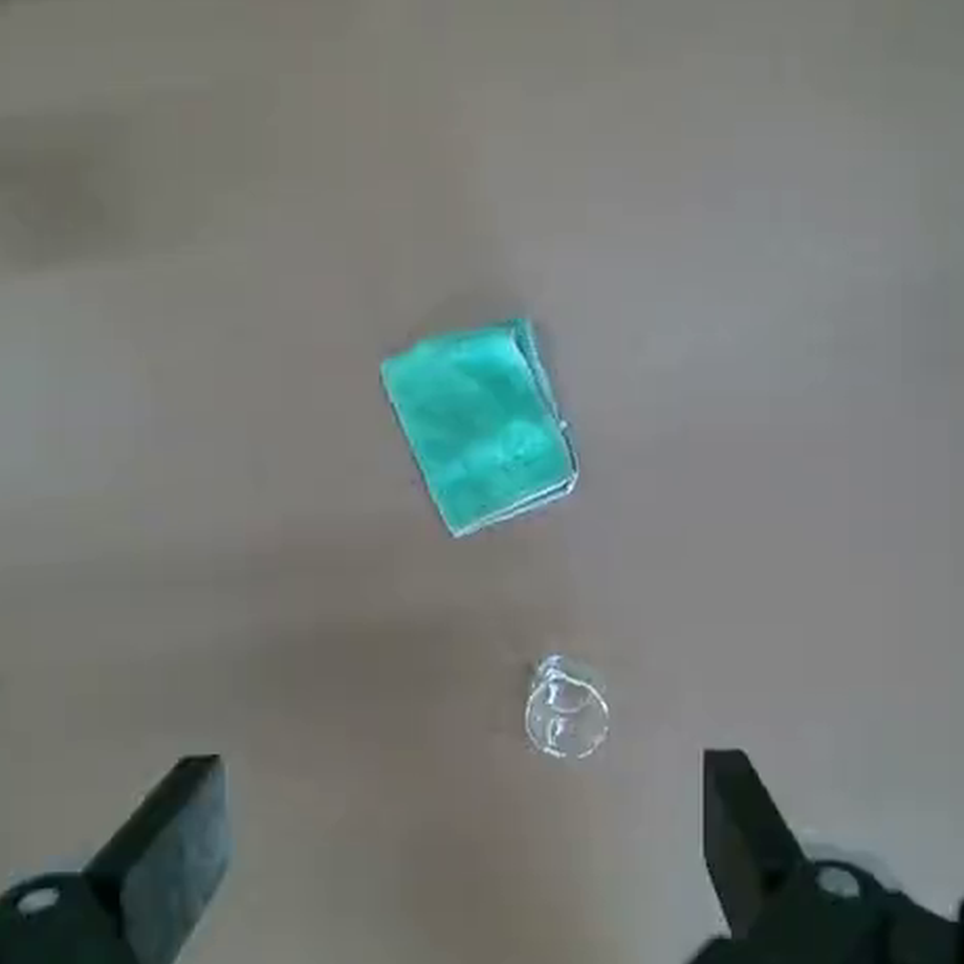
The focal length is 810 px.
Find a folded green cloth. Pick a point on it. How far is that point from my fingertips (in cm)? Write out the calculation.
Where the fingertips would meet: pixel (471, 757), depth ≈ 15.6 cm
Folded green cloth: pixel (476, 430), depth ≈ 62.5 cm
Forward = object depth − fingertip depth = 62.5 − 15.6 = 46.9 cm
Right of the fingertips ≈ -2.2 cm
Down from the fingertips ≈ -8.7 cm
Distance = √(forward² + right² + down²) = √(46.9² + (-2.2)² + (-8.7)²) = 47.8 cm
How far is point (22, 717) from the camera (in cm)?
66.9
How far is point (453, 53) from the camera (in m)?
0.616
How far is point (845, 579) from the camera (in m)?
0.636
